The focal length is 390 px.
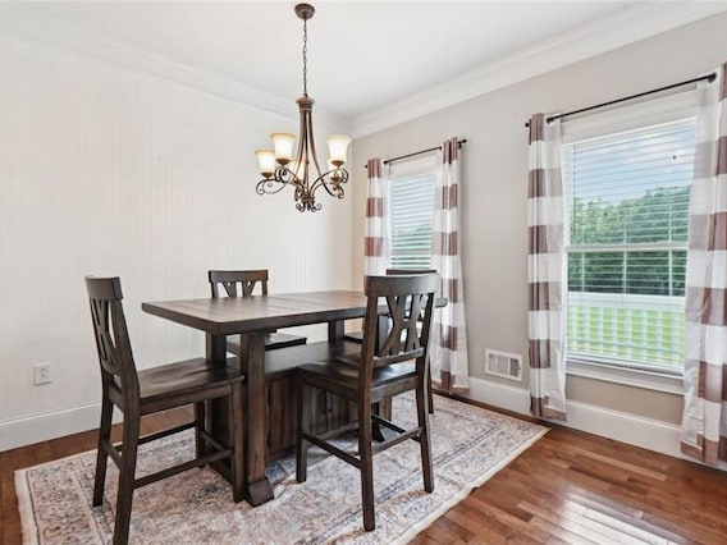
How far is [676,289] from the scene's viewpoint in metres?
2.36

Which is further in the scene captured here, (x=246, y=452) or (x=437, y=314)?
(x=437, y=314)

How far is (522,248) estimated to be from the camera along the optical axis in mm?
2926

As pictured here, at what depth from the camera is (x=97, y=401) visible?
8.47ft

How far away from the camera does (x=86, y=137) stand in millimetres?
2513

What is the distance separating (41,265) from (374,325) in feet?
7.08

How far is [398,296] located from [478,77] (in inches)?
89.8

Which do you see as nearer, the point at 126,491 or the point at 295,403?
the point at 126,491

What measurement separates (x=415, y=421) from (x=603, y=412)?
3.85ft

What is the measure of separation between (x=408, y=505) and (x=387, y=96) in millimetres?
3190

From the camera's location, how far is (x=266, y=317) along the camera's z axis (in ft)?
5.22

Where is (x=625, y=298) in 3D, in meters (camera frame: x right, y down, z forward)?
(1.63, 0.16, 2.54)

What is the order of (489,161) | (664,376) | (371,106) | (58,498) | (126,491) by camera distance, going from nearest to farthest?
(126,491) < (58,498) < (664,376) < (489,161) < (371,106)

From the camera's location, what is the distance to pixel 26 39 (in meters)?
2.27

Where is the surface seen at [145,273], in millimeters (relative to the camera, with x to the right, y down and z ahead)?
(-1576, 5, 2780)

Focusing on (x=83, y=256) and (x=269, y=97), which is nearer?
(x=83, y=256)

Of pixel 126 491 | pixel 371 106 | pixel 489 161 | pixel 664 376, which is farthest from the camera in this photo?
pixel 371 106

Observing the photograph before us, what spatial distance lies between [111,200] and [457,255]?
2.56 meters

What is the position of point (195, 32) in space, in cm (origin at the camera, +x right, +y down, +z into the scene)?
(-109, -155, 251)

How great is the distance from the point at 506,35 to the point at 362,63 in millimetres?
997

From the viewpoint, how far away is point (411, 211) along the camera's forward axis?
3728mm

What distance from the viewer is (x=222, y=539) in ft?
4.98

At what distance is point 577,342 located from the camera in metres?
2.71
